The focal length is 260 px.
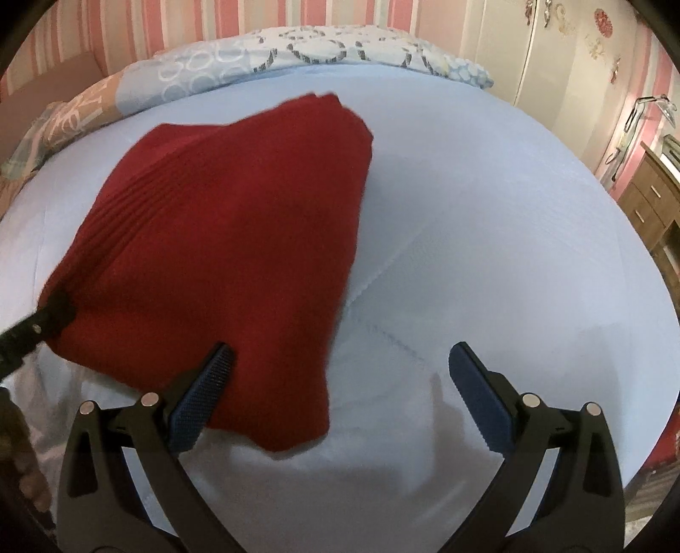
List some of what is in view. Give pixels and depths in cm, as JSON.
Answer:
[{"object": "knit", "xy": [221, 255], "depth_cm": 12.3}]

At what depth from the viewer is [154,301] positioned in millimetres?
113

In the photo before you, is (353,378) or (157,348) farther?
(353,378)

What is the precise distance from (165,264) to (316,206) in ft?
0.29

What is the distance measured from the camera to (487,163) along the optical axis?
30.2cm

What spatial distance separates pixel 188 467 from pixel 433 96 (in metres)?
0.72

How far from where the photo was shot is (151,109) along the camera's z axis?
0.54m

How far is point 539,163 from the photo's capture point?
0.33 meters

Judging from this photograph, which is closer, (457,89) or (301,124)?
(301,124)

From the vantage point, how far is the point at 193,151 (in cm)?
15.1

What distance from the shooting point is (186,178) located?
0.463ft

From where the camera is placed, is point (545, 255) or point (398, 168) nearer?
point (545, 255)

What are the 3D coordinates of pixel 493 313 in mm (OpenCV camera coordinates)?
(112, 30, 166)

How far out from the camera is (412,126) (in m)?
0.36

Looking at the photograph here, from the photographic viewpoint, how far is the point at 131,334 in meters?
0.10

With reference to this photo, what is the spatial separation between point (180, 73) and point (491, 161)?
0.84 m

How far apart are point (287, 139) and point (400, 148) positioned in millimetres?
201

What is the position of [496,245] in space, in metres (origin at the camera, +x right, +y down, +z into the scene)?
(0.141, -0.024, 0.206)
